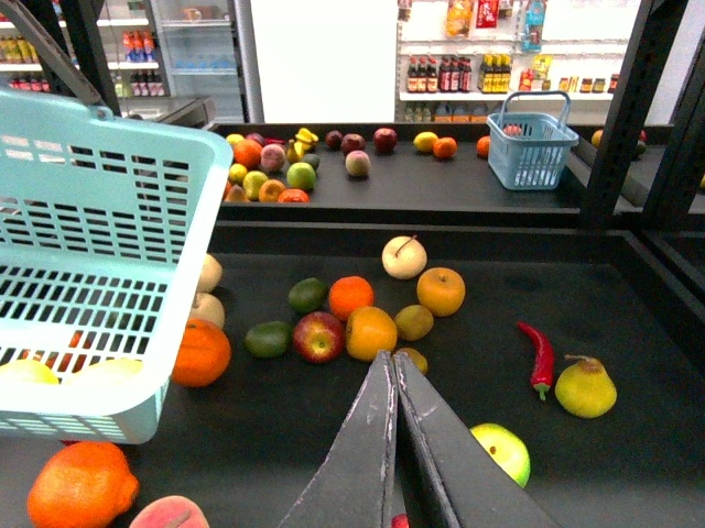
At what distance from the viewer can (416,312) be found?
76.3cm

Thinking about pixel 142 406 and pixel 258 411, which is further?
pixel 258 411

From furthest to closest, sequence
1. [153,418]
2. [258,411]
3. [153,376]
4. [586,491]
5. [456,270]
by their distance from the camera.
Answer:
[456,270]
[258,411]
[586,491]
[153,418]
[153,376]

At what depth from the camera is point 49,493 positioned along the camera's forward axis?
455 mm

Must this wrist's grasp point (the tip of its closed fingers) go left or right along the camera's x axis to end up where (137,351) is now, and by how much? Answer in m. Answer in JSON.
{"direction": "left", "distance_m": 0.252}

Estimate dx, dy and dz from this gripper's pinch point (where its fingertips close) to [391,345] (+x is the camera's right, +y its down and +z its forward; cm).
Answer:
(5.4, 10.0, 59.8)

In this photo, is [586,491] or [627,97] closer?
[586,491]

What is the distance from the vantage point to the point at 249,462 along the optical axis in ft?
1.83

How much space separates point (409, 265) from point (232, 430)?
47.5cm

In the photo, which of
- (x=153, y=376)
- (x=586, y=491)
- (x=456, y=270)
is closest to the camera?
(x=153, y=376)

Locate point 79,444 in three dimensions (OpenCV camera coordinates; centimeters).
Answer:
(-31.5, 20.3, 50.1)

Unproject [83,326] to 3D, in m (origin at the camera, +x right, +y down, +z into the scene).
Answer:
(-0.301, 0.064, 0.486)

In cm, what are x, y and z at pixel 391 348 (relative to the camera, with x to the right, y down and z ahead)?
(6.2, 12.6, 70.2)

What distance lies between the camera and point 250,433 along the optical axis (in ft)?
1.95

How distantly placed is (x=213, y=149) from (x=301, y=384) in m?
0.39

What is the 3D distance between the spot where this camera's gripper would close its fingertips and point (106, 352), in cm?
45.6

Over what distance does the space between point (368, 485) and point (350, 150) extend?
1734mm

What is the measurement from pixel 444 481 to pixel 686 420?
0.74m

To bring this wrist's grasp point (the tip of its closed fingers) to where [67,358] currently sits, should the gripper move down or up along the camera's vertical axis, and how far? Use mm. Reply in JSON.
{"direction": "down", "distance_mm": 71}

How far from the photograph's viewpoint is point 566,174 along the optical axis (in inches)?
56.02

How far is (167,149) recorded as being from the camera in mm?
437

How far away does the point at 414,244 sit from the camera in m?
0.93

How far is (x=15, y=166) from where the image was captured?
0.46m

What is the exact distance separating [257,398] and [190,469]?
0.429 feet

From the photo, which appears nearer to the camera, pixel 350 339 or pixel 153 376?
pixel 153 376

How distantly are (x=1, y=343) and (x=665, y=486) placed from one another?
0.77m

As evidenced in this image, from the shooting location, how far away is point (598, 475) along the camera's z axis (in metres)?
0.54
